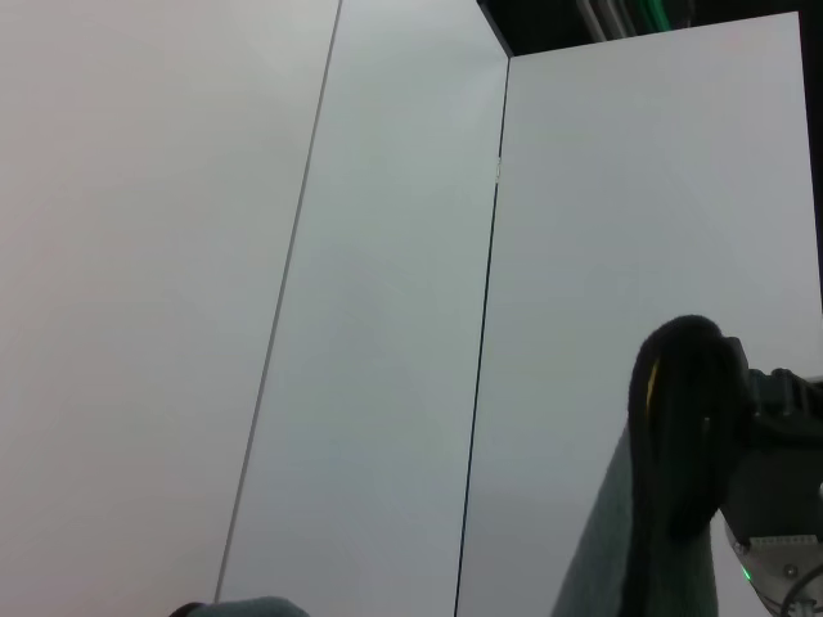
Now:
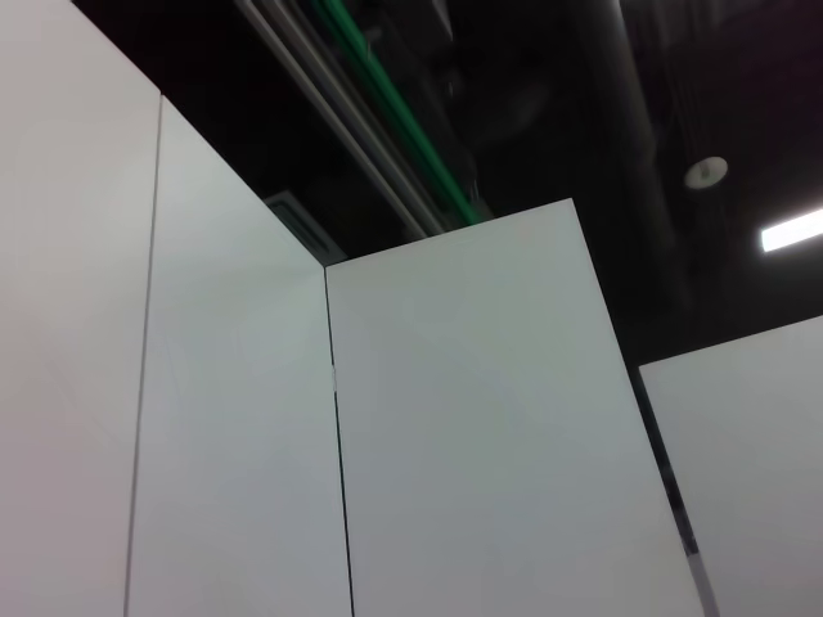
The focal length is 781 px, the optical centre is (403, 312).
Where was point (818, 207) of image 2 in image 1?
out of view
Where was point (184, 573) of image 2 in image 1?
[332, 290]
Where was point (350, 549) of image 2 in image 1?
[483, 329]
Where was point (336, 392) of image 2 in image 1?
[497, 184]
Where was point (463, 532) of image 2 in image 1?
[597, 334]
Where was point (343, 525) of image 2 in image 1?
[481, 307]
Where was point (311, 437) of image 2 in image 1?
[466, 217]
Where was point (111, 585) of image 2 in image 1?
[269, 273]
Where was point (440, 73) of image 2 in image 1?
out of view
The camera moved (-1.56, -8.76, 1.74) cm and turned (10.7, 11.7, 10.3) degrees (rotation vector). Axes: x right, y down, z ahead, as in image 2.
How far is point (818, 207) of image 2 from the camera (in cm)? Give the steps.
In image 1: out of view, so can't triangulate
Depth by eye ≈ 469.8 cm
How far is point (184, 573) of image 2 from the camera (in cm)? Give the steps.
In image 1: (332, 290)
Lens distortion: small
Without the rotation = (332, 290) rotated by (-10.7, -11.7, -10.3) degrees = (175, 468)
Shift in y = 468 - 573 = -105 px
Pixels from centre = 468 - 312 = 156 px
Depth = (focal length · move down - pixels from centre · move ahead) / shift = (781 · (-8.76) - 156 · 1.74) / (-105) = (-6841.56 - 271.44) / (-105) = -7113 / (-105) = 67.7 cm
